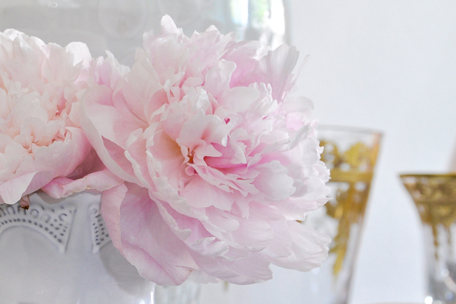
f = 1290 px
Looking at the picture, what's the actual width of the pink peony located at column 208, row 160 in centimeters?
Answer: The pink peony located at column 208, row 160: about 13.2cm.
